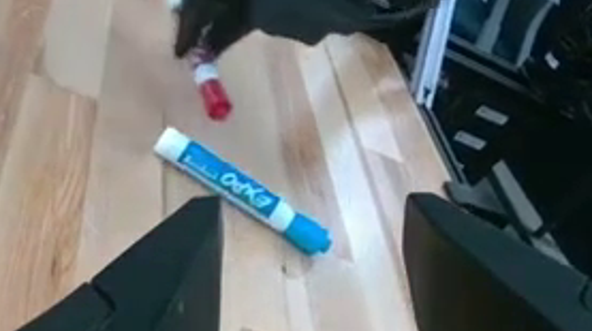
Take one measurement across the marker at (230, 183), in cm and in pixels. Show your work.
True size: about 12.1 cm
Endpoints: (160, 137), (328, 248)
Apparent size = sqrt((328 - 160)^2 + (248 - 137)^2) = 201 px
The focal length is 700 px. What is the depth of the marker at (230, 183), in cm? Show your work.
Depth = focal length * true size / apparent size = 700 * 12.1 / 201 = 42.1 cm
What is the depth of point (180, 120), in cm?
46.7
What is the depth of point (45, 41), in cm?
45.8
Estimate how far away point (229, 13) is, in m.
0.44
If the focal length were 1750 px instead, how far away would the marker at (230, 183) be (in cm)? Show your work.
Depth = focal length * true size / apparent size = 1750 * 12.1 / 201 = 105.3 cm
